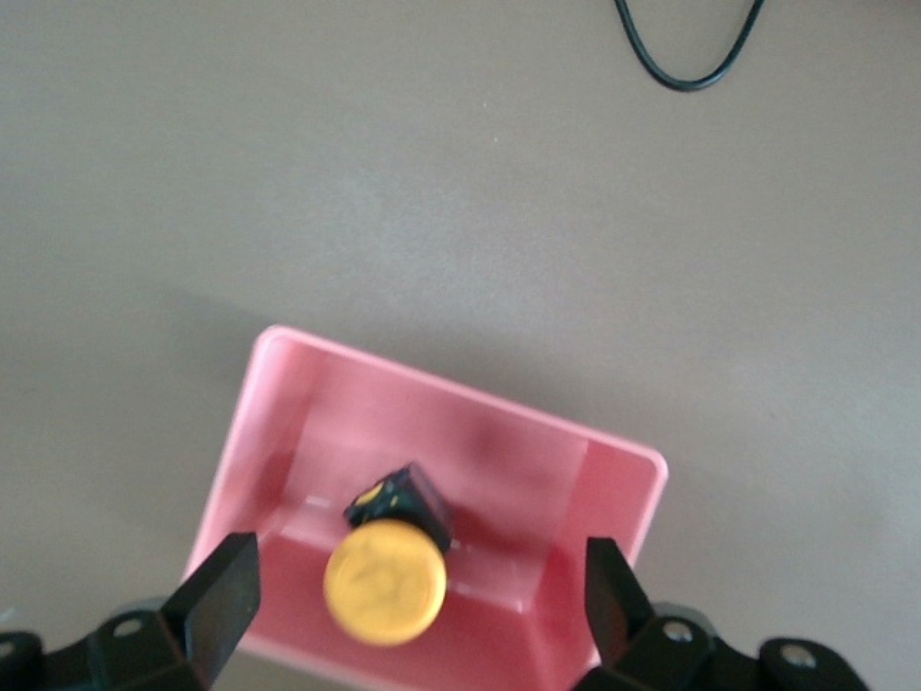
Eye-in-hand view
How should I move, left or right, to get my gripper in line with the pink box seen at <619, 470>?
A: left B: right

B: right

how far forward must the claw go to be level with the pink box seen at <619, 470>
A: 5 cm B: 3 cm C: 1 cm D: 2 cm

A: 5 cm

